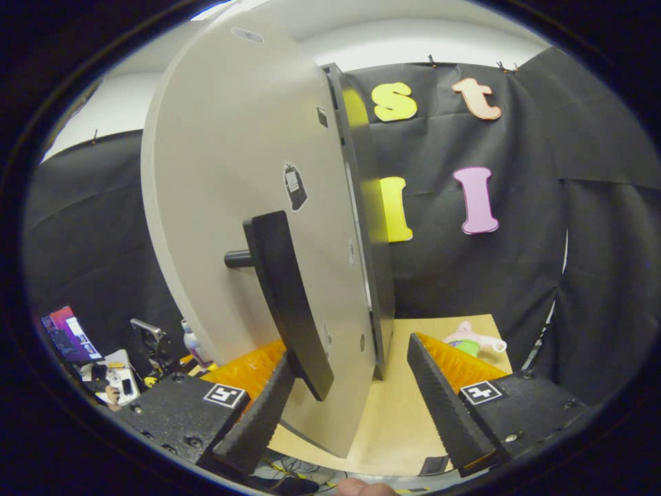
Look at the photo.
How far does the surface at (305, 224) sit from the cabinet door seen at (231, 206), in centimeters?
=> 8.8
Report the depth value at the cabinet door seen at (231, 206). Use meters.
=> 0.116
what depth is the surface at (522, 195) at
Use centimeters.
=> 51.4
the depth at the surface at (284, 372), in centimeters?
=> 9.9
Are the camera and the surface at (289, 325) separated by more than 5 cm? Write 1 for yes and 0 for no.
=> 1
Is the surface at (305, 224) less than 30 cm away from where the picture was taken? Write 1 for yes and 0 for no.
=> 1
